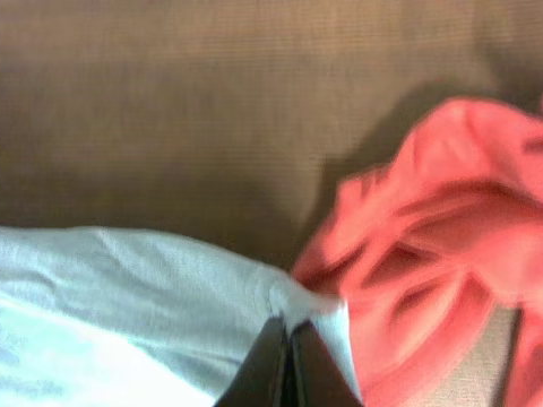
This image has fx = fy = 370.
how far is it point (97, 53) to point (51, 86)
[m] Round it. 0.04 metres
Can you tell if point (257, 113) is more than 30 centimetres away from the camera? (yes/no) No
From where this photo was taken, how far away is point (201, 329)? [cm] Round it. 20 centimetres
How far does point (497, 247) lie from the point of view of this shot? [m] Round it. 0.15 metres
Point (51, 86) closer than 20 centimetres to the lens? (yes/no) No
